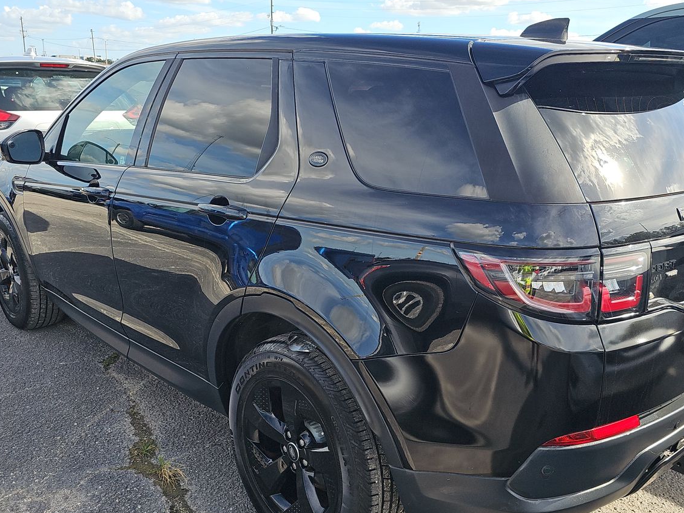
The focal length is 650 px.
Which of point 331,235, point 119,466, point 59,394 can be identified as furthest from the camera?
point 59,394

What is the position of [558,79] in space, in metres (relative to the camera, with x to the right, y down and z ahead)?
(0.61, -0.50, 1.82)

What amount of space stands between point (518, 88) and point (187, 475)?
2.08 meters

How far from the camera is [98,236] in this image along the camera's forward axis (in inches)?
124

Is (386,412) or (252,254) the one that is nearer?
(386,412)

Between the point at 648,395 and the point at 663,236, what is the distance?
438mm

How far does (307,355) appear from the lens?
80.7 inches

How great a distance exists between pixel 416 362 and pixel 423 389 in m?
0.08

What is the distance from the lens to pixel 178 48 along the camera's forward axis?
2938 millimetres

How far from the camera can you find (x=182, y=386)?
2.78 m

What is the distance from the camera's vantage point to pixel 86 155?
3.38 m

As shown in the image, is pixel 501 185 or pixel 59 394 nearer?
pixel 501 185

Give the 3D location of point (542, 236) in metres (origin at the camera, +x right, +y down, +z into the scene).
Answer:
(0.50, -0.05, 1.60)

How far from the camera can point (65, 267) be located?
357 centimetres

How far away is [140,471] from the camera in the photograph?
2818mm

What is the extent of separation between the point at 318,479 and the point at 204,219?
103 centimetres

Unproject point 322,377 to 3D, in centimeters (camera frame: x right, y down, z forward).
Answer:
(-6, 37, 198)

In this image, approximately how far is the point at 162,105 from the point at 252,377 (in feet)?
4.36

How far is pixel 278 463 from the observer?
2.28 meters

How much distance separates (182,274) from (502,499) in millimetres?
1494

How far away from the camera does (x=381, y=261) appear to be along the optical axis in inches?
72.3

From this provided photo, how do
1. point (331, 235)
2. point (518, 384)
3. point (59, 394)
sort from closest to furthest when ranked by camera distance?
point (518, 384) → point (331, 235) → point (59, 394)

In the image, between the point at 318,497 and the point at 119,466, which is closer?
the point at 318,497
